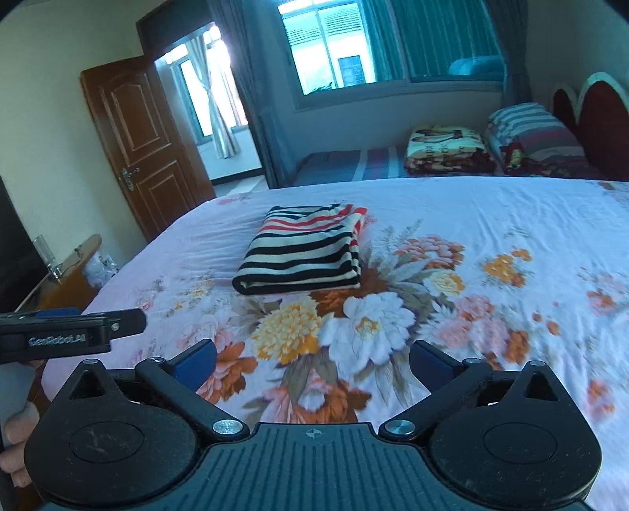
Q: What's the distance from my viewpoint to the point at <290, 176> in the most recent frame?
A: About 7.2 feet
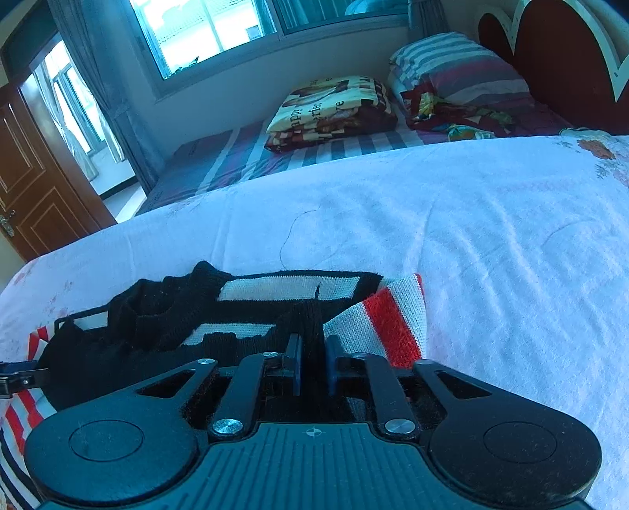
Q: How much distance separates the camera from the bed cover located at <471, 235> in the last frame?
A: About 0.7 feet
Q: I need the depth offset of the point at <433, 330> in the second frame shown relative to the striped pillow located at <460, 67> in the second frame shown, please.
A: About -2.1 feet
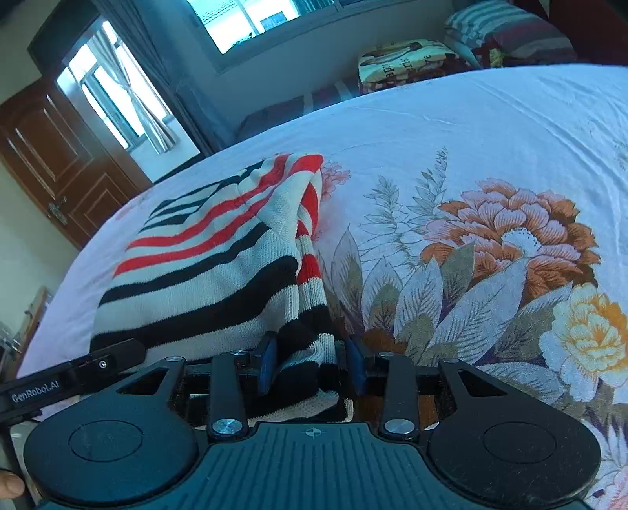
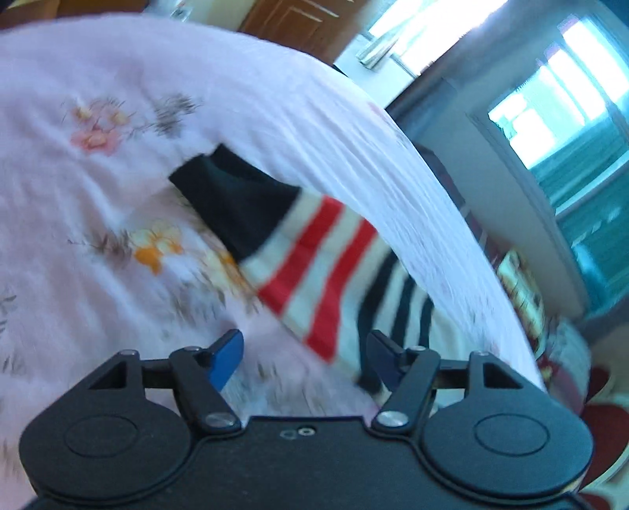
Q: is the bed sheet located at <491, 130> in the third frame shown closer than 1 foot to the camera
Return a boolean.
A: True
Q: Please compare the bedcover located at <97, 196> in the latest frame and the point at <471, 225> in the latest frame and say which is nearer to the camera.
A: The bedcover located at <97, 196> in the latest frame
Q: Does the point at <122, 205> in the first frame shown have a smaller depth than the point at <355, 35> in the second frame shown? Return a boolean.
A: False
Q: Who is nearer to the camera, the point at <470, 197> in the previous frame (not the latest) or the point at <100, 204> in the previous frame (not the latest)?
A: The point at <470, 197> in the previous frame (not the latest)
